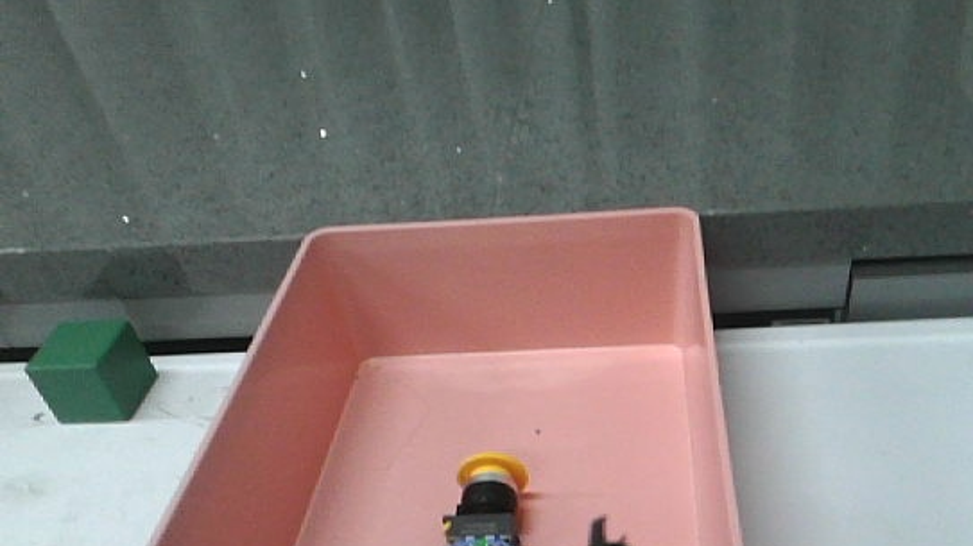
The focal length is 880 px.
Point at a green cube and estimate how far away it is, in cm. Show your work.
Pixel: (94, 373)
Edges: (87, 320), (93, 420)
Size in the image = sqrt((93 - 87)^2 + (420 - 320)^2) = 100 px
Actual size: about 6.5 cm
Distance from the camera = focal length * actual size / size in the image = 880 * 6.5 / 100 = 57.2 cm
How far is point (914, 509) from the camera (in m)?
0.470
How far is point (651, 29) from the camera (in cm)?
78.4
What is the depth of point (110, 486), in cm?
53.6
